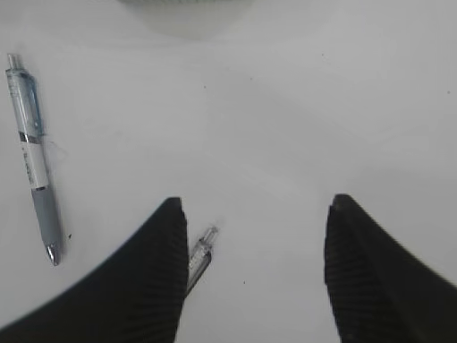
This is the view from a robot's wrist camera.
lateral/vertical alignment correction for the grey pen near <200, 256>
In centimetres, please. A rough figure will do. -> left by 4 centimetres, then down by 15 centimetres
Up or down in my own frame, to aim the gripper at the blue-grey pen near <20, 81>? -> down
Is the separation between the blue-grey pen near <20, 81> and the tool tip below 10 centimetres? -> no
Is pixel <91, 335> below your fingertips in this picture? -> yes
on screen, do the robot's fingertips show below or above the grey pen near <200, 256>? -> above
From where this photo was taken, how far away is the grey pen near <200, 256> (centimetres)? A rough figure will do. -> 31 centimetres
